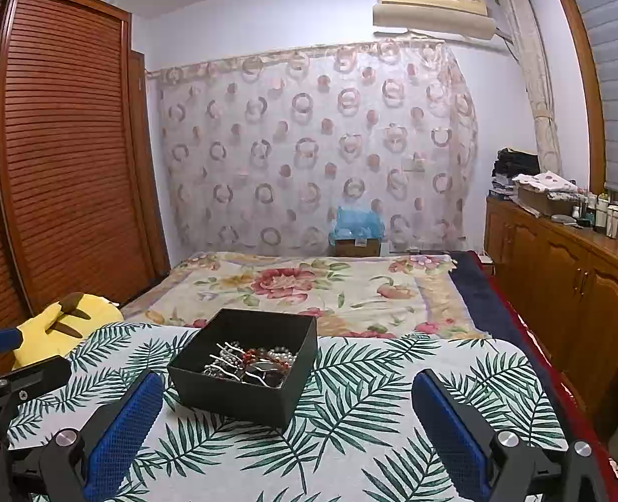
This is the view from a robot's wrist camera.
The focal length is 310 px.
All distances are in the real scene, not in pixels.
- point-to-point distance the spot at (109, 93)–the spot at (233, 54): 122.8 cm
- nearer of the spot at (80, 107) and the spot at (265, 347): The spot at (265, 347)
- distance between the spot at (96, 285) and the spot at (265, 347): 98.8 cm
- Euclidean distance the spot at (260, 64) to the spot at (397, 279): 176.1 cm
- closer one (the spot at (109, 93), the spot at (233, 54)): The spot at (109, 93)
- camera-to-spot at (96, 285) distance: 99.7 cm
